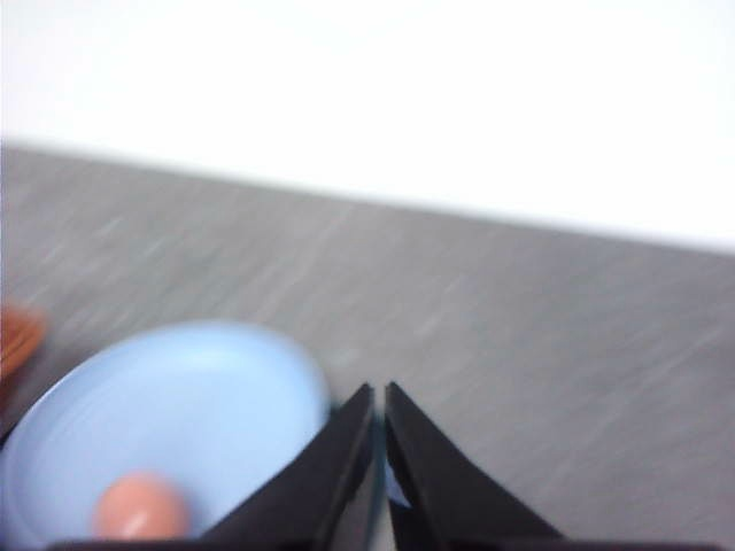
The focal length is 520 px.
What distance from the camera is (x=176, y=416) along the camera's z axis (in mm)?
375

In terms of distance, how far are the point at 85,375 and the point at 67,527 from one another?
112mm

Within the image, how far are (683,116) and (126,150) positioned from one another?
0.765 meters

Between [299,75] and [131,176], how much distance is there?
0.274 m

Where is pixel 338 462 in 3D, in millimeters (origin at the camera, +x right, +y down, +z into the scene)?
(-6, 31, 85)

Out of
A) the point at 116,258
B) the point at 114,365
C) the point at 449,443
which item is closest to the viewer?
the point at 449,443

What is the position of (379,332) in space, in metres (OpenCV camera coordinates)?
(0.002, 0.054, 0.479)

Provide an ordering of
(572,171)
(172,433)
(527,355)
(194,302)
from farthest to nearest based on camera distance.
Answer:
1. (572,171)
2. (194,302)
3. (527,355)
4. (172,433)

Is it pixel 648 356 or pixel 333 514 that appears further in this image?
pixel 648 356

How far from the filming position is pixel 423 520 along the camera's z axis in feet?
0.234

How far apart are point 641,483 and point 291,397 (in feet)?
0.828

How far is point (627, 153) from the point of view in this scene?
2.090 ft

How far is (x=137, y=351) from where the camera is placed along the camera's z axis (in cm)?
40.2

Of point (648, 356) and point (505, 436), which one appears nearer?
point (505, 436)

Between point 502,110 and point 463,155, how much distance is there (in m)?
0.075

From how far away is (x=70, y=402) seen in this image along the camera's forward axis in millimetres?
364

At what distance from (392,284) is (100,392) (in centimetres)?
28.4

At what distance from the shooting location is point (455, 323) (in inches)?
19.58

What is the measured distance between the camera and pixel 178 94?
74.3 centimetres

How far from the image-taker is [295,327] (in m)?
0.478

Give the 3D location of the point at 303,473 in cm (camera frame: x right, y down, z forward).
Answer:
(-1.1, 3.1, 8.1)

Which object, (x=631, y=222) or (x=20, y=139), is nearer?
(x=631, y=222)

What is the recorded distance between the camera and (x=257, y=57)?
2.252ft
